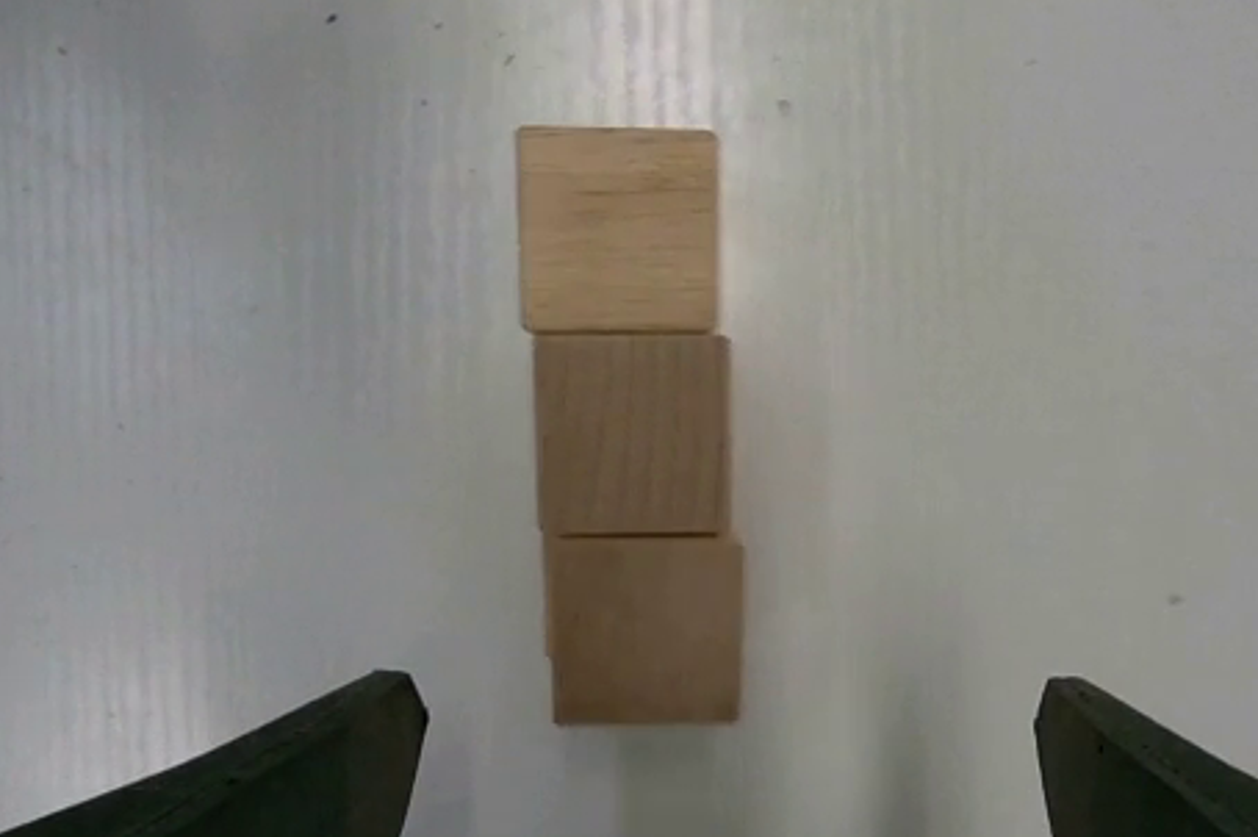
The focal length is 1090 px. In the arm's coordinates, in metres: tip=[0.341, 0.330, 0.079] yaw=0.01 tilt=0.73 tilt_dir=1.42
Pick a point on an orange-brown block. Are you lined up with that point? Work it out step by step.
Orange-brown block: at (647, 611)
Spot straight below the gripper: (710, 659)
Error right in the picture ≈ -0.010 m
Error up in the picture ≈ 0.008 m
Picture right, in the arm's axes = (cos(yaw), sin(yaw)) = (cos(0.01), sin(0.01)) = (1.000, 0.010)
Picture up, in the arm's axes = (-sin(yaw), cos(yaw)) = (-0.010, 1.000)
Move = error right · picture right + error up · picture up = -0.010 · (1.000, 0.010) + 0.008 · (-0.010, 1.000) = (-0.010, 0.008) m
New position = tip + move = (0.341, 0.330) + (-0.010, 0.008) = (0.331, 0.338) m
Distance to move = √((-0.010)² + 0.008²) = 0.013 m
Lined up (within 0.02 m)? 0.013 < 0.02, so yes
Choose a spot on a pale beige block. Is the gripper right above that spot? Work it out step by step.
Pale beige block: at (616, 200)
Spot straight below the gripper: (710, 659)
Error right in the picture ≈ -0.013 m
Error up in the picture ≈ 0.069 m
Picture right, in the arm's axes = (cos(yaw), sin(yaw)) = (cos(0.01), sin(0.01)) = (1.000, 0.010)
Picture up, in the arm's axes = (-sin(yaw), cos(yaw)) = (-0.010, 1.000)
Move = error right · picture right + error up · picture up = -0.013 · (1.000, 0.010) + 0.069 · (-0.010, 1.000) = (-0.014, 0.069) m
New position = tip + move = (0.341, 0.330) + (-0.014, 0.069) = (0.327, 0.399) m
Distance to move = √((-0.014)² + 0.069²) = 0.070 m
Lined up (within 0.02 m)? 0.070 ≥ 0.02, so no
